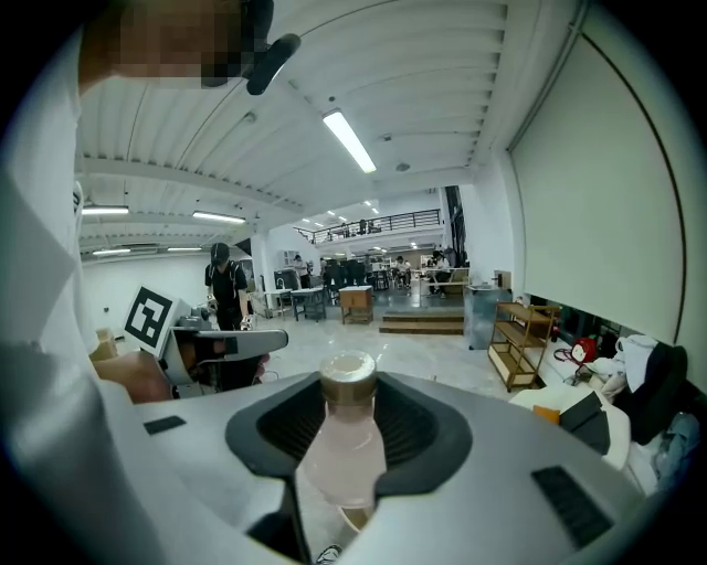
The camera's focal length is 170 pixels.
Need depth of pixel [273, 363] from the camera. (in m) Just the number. 2.056
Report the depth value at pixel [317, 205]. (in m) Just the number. 3.626
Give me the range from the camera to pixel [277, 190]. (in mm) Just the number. 2804
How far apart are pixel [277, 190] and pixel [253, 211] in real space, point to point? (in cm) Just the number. 111.4
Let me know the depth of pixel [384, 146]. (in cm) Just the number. 189.5
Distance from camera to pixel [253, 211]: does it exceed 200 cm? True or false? True
